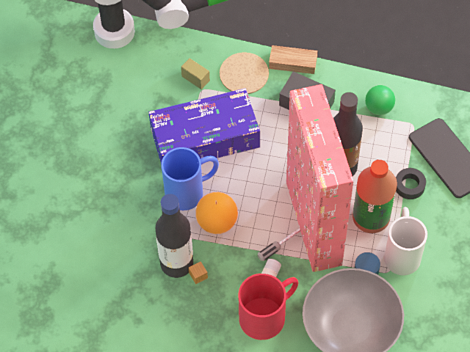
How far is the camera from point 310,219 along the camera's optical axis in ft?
7.44

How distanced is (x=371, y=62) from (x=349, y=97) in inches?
55.85

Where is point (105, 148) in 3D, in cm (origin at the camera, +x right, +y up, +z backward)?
(-24.3, 5.2, -250.0)

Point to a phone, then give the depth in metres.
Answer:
[444, 155], 2.472 metres

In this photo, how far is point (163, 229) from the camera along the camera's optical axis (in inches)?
87.91

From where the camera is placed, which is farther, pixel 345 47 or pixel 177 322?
pixel 345 47

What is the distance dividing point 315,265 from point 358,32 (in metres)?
1.50

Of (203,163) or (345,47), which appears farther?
(345,47)

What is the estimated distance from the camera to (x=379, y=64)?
366.6 cm

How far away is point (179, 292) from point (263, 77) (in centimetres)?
47.6

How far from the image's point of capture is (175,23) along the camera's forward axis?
8.343 feet

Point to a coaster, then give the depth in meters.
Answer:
(244,72), 2.575 meters

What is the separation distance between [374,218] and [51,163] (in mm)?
612

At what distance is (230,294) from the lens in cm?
235.1

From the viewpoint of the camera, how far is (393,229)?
7.621ft

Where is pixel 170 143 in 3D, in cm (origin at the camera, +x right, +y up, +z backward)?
(-11.9, 6.0, -243.1)

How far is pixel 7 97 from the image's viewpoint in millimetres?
2559

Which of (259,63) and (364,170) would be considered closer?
(364,170)

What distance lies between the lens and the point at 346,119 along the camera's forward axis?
229.9 centimetres
